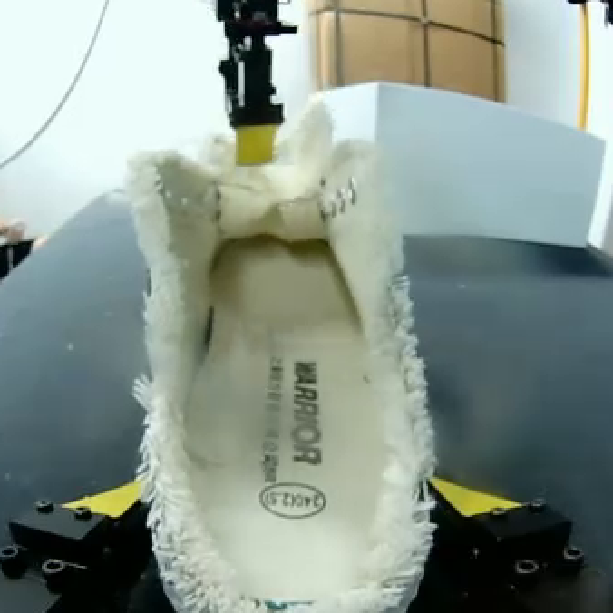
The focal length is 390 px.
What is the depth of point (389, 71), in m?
1.101
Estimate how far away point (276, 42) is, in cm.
110.9
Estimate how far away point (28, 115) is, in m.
1.083
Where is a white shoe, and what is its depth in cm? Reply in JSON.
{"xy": [287, 447], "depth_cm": 11.1}
